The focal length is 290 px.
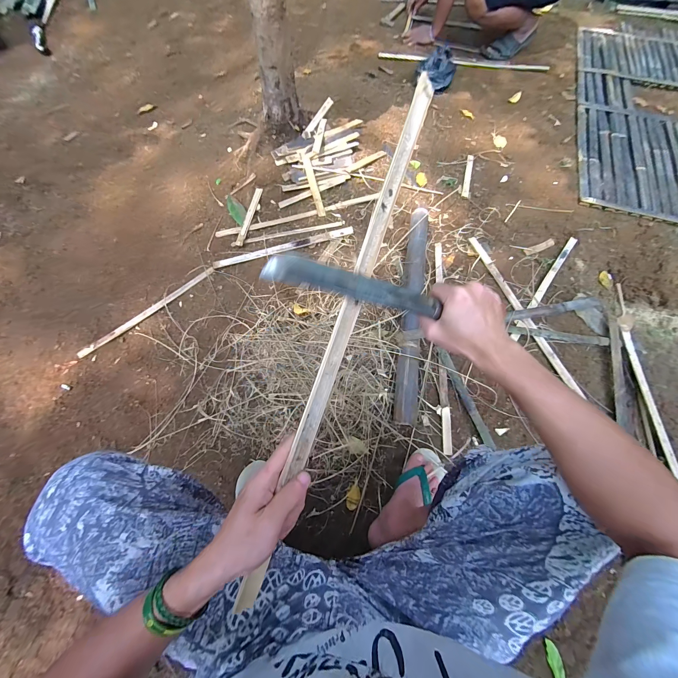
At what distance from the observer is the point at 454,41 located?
5.628 ft

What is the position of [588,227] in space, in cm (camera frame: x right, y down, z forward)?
(96.5, -43.2, 110.2)

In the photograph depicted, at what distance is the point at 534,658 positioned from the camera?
60.4 centimetres

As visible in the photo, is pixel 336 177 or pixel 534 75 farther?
pixel 534 75

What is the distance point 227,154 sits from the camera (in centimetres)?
116.3

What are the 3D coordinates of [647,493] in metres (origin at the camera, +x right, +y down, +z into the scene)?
(0.263, 0.132, 0.243)

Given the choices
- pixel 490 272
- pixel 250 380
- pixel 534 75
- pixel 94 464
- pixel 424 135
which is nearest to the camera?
pixel 94 464

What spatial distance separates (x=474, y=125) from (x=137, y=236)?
156.8cm

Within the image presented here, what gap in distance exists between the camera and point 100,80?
143.9 cm

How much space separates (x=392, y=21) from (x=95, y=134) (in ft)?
6.141

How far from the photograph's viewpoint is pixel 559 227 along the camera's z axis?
109.7cm

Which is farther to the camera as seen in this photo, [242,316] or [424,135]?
[424,135]

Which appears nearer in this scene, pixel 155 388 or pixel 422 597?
pixel 422 597

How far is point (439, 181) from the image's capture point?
116.1cm

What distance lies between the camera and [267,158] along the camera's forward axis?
104.7cm

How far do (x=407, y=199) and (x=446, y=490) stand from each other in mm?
1004

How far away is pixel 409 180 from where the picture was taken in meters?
1.132

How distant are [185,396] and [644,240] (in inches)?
68.85

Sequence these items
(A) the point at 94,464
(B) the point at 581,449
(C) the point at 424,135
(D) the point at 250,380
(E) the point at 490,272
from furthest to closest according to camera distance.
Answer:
(C) the point at 424,135
(E) the point at 490,272
(D) the point at 250,380
(A) the point at 94,464
(B) the point at 581,449

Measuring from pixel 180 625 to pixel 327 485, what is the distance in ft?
1.535

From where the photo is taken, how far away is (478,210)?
112.0 cm

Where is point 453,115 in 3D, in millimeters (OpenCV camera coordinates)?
(553, -1082, 1380)

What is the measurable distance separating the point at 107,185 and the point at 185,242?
51.6 centimetres
